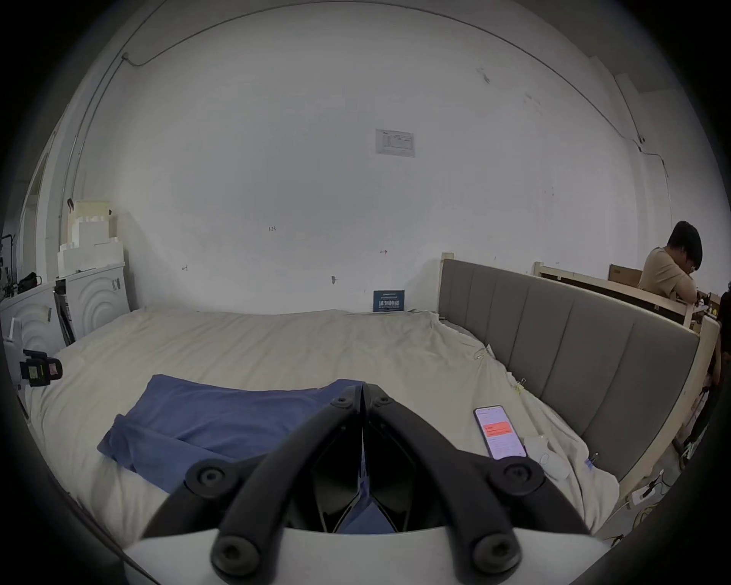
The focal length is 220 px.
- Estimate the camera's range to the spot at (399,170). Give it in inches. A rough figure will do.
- It's roughly 42 inches from the lens.
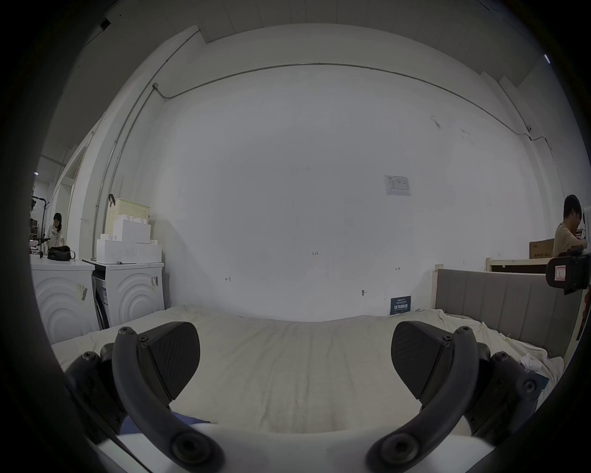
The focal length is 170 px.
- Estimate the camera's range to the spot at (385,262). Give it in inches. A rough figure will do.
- It's roughly 45 inches from the lens.
